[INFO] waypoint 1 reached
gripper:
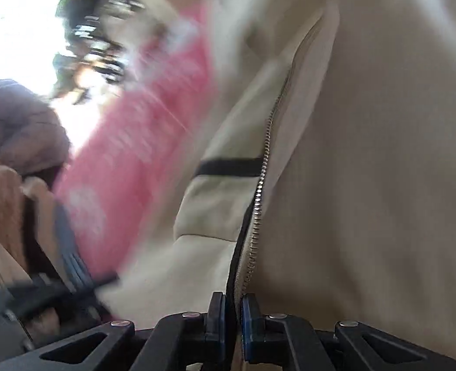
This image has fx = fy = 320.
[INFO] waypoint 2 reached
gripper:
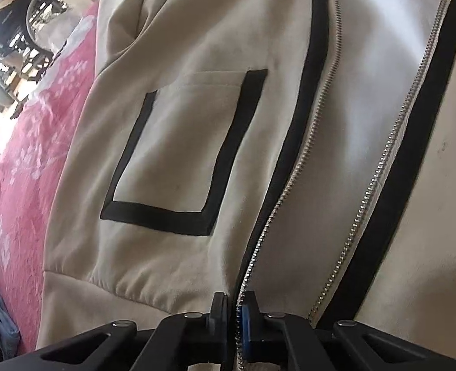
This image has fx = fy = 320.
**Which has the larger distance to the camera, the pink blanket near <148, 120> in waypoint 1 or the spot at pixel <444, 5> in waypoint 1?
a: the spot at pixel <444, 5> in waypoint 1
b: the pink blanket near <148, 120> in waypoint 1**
b

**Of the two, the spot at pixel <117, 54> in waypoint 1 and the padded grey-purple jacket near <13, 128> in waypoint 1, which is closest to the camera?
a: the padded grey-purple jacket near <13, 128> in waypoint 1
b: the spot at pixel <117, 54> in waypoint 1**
a

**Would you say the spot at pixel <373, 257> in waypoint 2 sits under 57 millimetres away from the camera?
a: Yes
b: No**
b

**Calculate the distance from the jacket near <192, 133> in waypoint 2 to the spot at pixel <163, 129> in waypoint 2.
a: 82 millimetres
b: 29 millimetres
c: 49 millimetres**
b

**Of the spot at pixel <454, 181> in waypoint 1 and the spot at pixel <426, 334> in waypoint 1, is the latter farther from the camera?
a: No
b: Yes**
a

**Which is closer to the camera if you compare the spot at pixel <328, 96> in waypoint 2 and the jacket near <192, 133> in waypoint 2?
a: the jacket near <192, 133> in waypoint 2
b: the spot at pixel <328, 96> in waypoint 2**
b

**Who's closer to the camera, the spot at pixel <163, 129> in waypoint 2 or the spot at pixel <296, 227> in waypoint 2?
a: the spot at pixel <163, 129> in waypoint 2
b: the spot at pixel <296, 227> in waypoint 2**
b

